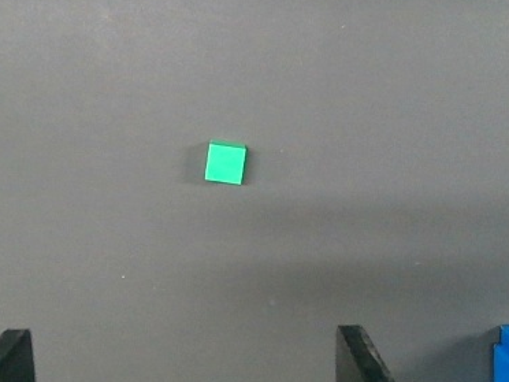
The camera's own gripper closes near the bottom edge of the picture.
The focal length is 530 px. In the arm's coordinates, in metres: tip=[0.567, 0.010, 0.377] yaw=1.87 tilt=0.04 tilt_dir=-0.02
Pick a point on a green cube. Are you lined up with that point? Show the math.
Green cube: at (226, 158)
Where the gripper would land: (214, 181)
Gap right in the picture ≈ 0.012 m
Gap up in the picture ≈ 0.022 m
Picture right, in the arm's axes = (cos(yaw), sin(yaw)) = (cos(1.87), sin(1.87)) = (-0.295, 0.956)
Picture up, in the arm's axes = (-sin(yaw), cos(yaw)) = (-0.956, -0.295)
Move = gap right · picture right + gap up · picture up = 0.012 · (-0.295, 0.956) + 0.022 · (-0.956, -0.295) = (-0.025, 0.005) m
New position = tip + move = (0.567, 0.010) + (-0.025, 0.005) = (0.542, 0.015) m
Length of the move = √((-0.025)² + 0.005²) = 0.025 m
Lined up (within 0.02 m)? 0.025 ≥ 0.02, so no
